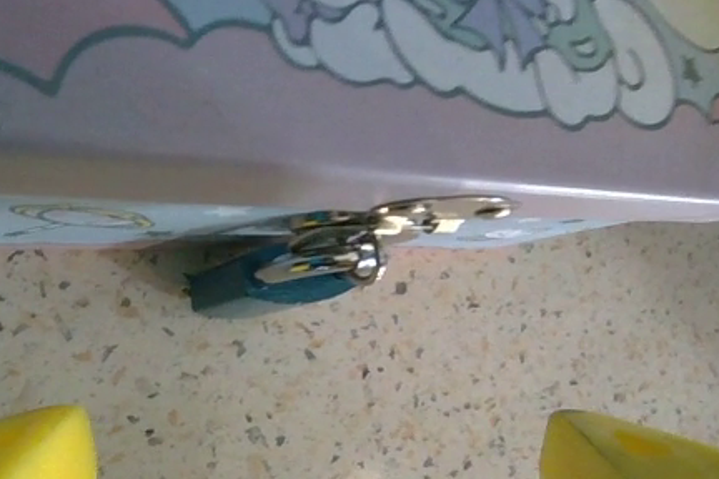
Pushing the tin at column 193, row 7 from its left side in the image, would it travel toward the edge or the middle of the photo?
Answer:
The middle.
When adding a border on one side to centre the tin at column 193, row 7, which side is left without a border, right or left?
Answer:
Right.
